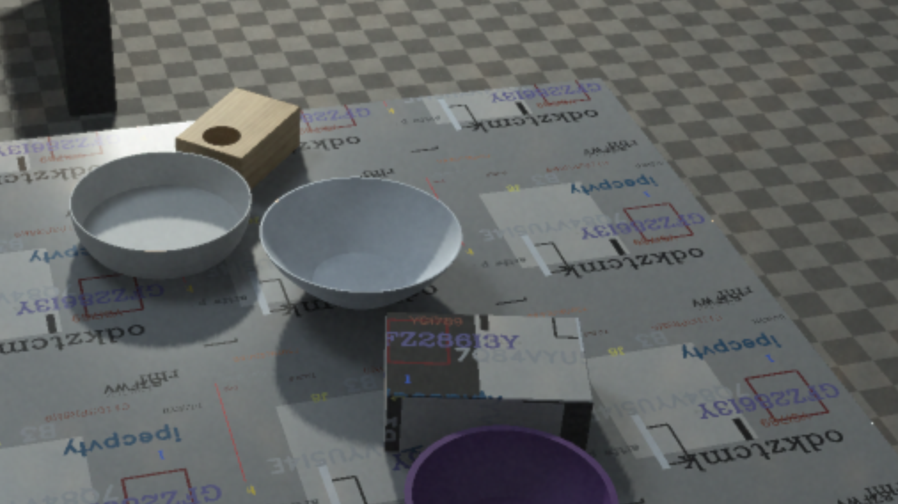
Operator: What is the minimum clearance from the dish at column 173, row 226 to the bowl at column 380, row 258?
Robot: 1 inch
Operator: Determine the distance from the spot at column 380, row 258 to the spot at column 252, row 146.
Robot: 5 inches
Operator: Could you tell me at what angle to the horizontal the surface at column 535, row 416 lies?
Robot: 90 deg
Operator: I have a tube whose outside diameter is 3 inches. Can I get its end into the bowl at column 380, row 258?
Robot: yes
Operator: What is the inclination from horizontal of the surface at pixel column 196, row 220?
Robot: 0 deg
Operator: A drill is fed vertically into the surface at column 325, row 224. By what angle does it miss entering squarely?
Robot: 45 deg
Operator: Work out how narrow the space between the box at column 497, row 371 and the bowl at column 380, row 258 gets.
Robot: 1 inch
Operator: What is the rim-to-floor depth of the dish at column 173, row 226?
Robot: 1 inch
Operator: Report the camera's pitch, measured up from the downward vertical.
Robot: 55 deg
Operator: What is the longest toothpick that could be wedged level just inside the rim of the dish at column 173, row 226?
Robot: 5 inches
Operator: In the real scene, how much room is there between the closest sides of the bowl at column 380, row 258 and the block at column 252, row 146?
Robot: 3 inches
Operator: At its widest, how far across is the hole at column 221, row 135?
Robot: 1 inch
